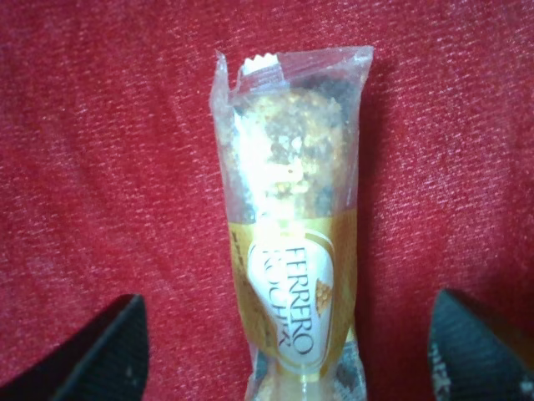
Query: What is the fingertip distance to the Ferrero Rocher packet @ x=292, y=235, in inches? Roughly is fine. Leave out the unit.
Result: 1
